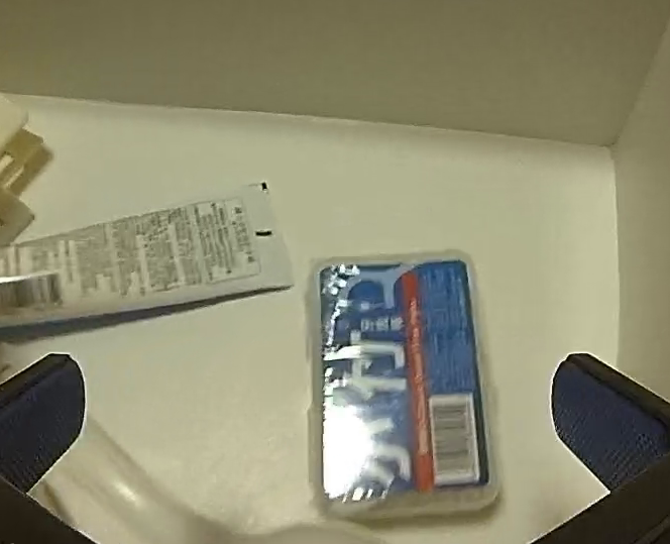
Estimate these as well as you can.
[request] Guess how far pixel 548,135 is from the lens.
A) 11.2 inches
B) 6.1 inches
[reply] A) 11.2 inches
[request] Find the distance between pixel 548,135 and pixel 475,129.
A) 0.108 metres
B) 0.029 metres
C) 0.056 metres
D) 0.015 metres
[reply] B) 0.029 metres
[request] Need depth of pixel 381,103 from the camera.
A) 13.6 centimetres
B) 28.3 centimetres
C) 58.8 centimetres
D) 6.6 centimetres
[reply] B) 28.3 centimetres
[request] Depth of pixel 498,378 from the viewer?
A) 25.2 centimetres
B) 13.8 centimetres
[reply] A) 25.2 centimetres
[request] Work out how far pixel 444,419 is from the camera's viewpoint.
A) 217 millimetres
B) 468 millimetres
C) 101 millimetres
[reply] A) 217 millimetres
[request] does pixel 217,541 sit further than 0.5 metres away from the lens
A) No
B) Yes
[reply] A) No
